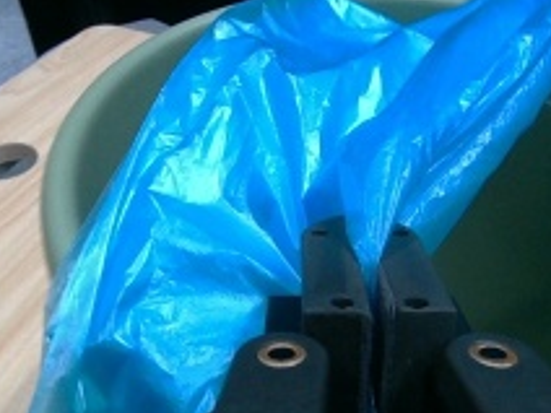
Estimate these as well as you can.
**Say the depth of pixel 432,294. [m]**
The camera is 0.081 m from pixel 432,294.

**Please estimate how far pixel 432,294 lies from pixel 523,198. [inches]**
Approximately 6.9 in.

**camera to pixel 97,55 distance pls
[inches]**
That's 24.2 in.

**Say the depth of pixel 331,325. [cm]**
I'd say 7.7 cm.

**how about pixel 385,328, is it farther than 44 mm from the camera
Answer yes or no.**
Yes.

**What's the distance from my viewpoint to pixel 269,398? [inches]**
Depth: 2.5 in.

